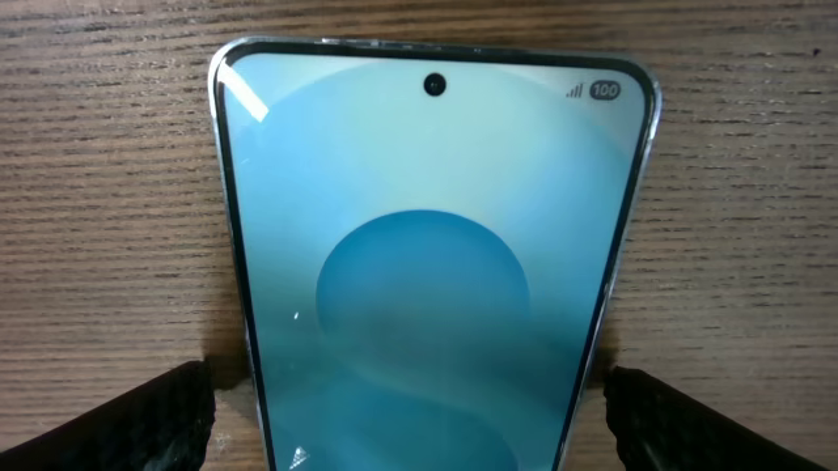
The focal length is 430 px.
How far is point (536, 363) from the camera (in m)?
0.094
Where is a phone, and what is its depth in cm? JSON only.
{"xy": [432, 164], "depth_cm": 7.6}
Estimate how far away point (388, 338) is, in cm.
9.0
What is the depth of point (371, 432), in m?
0.100
